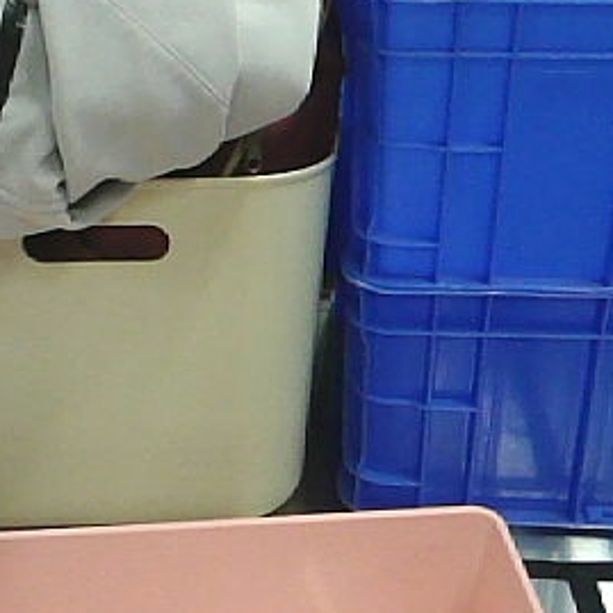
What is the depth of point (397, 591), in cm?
55.3
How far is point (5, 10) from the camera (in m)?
0.460
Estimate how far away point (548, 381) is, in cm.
64.5
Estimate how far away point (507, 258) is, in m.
0.609
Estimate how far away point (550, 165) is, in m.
0.587
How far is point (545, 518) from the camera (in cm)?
68.2
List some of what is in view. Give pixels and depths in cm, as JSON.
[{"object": "cream plastic basket", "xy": [151, 356], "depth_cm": 62.6}]
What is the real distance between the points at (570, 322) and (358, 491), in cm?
16.9
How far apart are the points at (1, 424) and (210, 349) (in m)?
0.129
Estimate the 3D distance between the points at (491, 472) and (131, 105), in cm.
33.0
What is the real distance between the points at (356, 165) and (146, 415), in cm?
18.5
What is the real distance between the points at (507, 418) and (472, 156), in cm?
16.3
